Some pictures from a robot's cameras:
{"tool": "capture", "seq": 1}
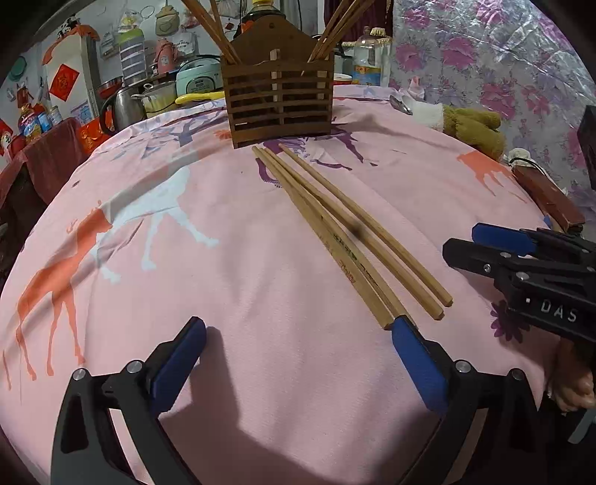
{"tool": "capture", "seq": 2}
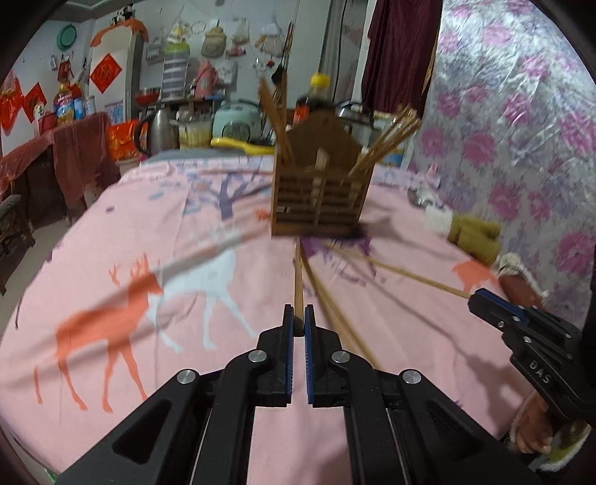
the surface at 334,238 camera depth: 371 mm
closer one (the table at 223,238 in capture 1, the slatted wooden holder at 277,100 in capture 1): the table
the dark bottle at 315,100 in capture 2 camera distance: 334 mm
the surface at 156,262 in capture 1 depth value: 145 mm
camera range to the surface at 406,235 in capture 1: 156 mm
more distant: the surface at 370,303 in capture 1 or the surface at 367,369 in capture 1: the surface at 370,303 in capture 1
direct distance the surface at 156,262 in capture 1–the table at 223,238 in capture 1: 55 mm
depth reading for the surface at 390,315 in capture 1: 117 mm
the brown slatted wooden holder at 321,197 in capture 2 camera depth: 337 mm
